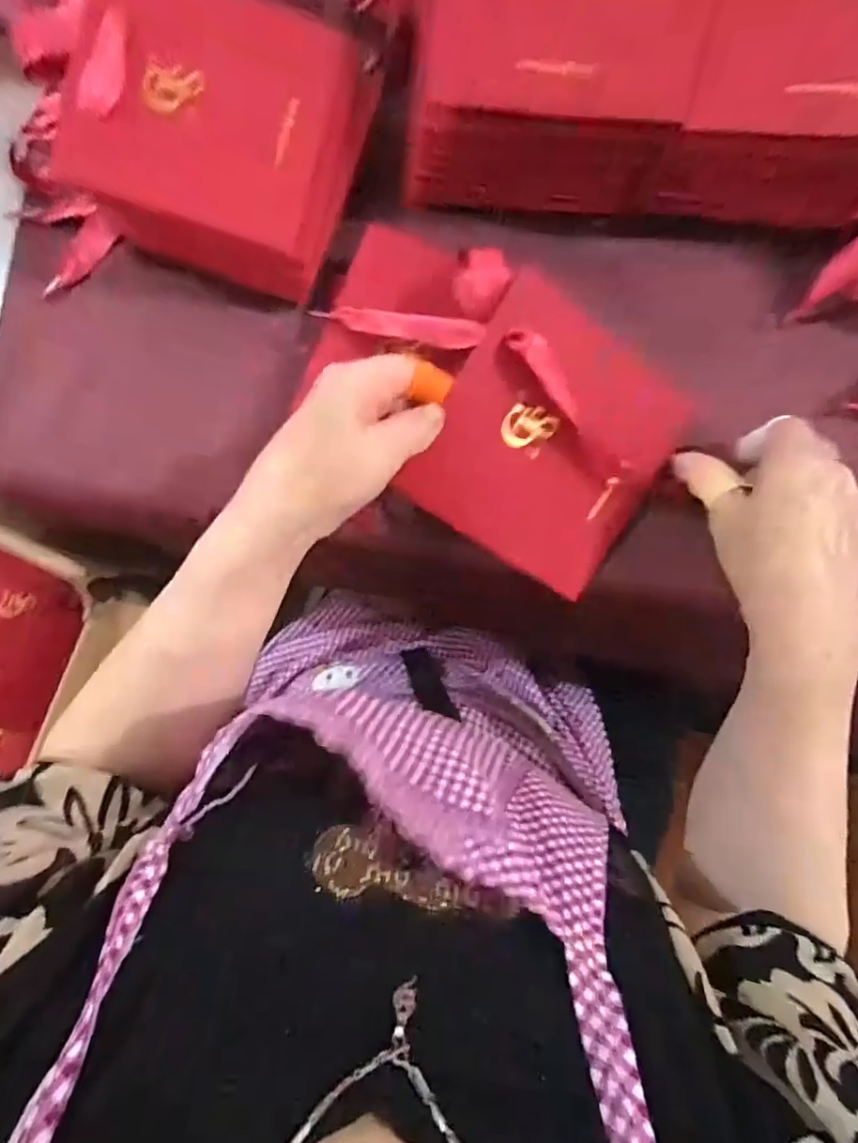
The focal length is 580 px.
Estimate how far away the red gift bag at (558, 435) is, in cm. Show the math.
Opposite edges: (608, 332), (476, 544)
Actual size: about 14.9 cm
Apparent size = sqrt((608 - 476)^2 + (544 - 332)^2) = 250 px
Depth = focal length * actual size / apparent size = 580 * 14.9 / 250 = 34.6 cm
